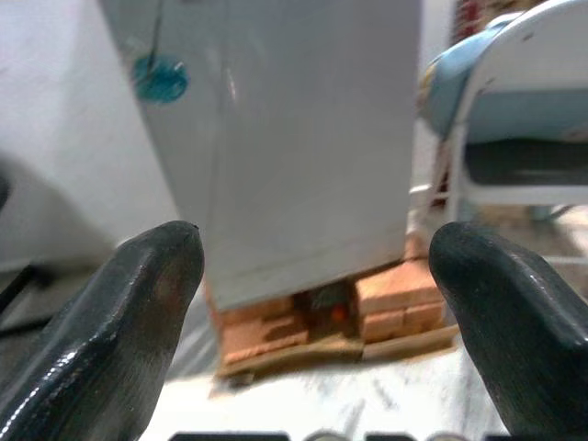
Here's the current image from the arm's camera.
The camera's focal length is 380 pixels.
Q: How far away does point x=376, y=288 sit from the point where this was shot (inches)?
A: 33.4 in
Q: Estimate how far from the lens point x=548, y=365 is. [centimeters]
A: 6.2 cm
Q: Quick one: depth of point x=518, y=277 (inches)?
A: 2.8 in
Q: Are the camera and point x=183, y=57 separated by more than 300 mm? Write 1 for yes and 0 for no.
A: 1
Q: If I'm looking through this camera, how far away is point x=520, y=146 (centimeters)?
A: 86.9 cm
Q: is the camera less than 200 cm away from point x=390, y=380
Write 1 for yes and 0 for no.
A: 1
